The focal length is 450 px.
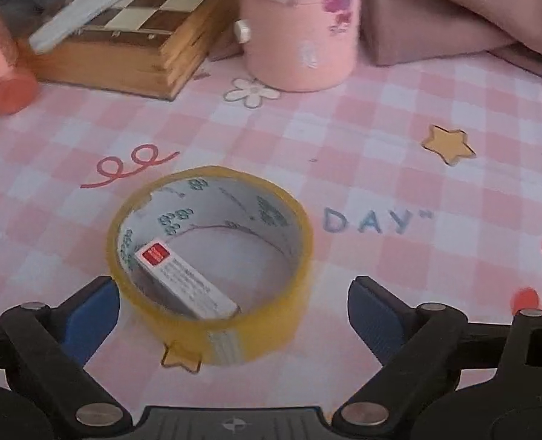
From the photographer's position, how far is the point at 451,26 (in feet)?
1.023

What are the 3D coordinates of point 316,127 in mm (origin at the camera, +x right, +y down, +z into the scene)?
(30, -59, 286)

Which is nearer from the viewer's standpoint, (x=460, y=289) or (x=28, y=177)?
(x=460, y=289)

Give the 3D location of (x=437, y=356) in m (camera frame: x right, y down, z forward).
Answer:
(0.030, 0.025, 0.074)

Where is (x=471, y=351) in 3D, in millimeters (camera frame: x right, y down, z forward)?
(41, 28, 84)

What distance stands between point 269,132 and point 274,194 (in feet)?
0.303

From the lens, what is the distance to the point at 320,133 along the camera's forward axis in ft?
0.927

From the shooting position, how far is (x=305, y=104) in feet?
0.981

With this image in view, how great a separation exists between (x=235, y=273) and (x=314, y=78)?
149mm

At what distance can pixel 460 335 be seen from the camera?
0.083 metres

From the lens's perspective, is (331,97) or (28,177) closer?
(28,177)

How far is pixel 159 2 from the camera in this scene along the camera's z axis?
30.9 cm

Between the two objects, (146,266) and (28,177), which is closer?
(146,266)

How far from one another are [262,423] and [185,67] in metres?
0.294

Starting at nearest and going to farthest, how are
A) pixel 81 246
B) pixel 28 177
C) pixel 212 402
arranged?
1. pixel 212 402
2. pixel 81 246
3. pixel 28 177

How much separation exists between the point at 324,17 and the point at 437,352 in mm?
238

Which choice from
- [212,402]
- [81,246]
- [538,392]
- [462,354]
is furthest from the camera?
[81,246]

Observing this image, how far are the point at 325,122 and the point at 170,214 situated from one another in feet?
0.404

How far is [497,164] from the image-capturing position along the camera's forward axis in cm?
26.2

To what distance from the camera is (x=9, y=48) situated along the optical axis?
0.953ft

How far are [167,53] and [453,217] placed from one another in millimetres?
209

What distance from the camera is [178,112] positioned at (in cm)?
30.0

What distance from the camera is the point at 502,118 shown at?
0.286m
